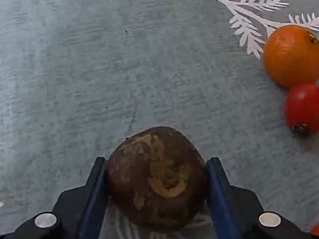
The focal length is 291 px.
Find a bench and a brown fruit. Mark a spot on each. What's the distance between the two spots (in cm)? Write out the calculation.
Bench: at (64, 49), depth ≈ 17.9 cm
Brown fruit: at (157, 177), depth ≈ 10.3 cm
Difference in the image plane ≈ 8.4 cm
Depth difference = 17.9 − 10.3 = 7.6 cm
Distance = √(difference in the image plane² + depth difference²) = √(8.4² + 7.6²) = 11.3 cm
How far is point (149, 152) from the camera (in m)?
0.108
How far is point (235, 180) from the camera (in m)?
0.131
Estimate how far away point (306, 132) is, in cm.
14.0
